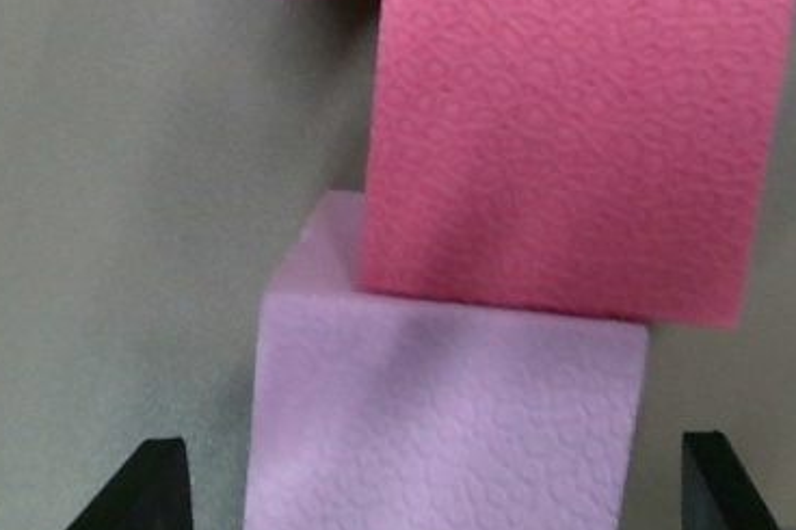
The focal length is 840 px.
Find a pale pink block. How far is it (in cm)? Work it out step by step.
Location: (438, 457)
Edges: (254, 406), (629, 441)
Size in the image = sqrt((629 - 254)^2 + (441 - 406)^2) = 377 px
Real size: about 5.9 cm
Depth = focal length * real size / size in the image = 840 * 5.9 / 377 = 13.1 cm
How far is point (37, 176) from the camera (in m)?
0.18
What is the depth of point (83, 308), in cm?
18.9
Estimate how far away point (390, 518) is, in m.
0.13
